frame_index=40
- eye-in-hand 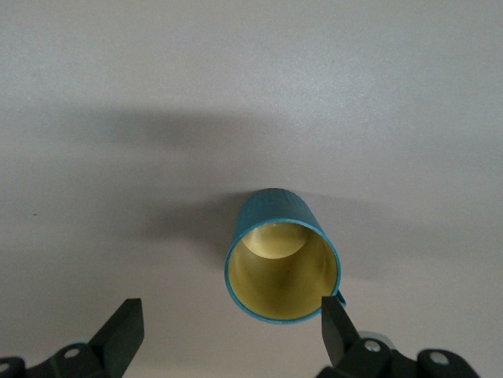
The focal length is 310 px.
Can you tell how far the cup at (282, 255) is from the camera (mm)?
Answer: 310
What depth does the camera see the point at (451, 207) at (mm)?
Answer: 295
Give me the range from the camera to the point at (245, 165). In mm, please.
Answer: 286
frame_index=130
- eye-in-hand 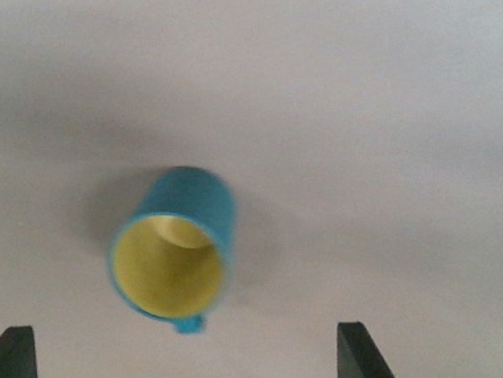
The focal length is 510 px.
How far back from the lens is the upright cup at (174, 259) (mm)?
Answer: 402
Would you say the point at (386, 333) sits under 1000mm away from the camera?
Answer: Yes
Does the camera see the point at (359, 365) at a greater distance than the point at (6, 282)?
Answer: No
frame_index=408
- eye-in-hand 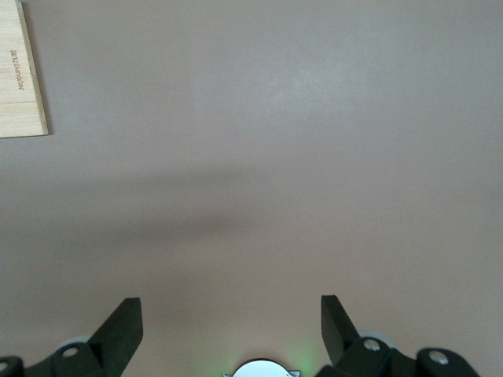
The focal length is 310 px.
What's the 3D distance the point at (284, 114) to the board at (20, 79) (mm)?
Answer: 500
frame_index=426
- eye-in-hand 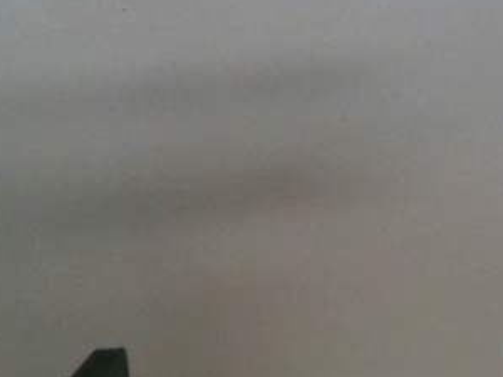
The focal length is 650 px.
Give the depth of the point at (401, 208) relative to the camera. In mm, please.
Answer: 626
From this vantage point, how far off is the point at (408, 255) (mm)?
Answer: 640
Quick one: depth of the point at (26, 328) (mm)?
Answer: 742
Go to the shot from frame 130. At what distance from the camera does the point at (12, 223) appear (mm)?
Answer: 439
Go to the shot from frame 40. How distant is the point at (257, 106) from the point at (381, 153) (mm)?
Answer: 122
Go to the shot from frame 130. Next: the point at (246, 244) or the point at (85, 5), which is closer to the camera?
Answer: point at (85, 5)
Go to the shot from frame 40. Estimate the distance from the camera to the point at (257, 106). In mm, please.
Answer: 272
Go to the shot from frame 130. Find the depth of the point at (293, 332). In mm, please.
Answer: 464
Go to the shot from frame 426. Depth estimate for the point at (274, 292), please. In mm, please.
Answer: 679
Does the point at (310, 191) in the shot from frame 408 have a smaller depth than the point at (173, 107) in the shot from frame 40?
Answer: No
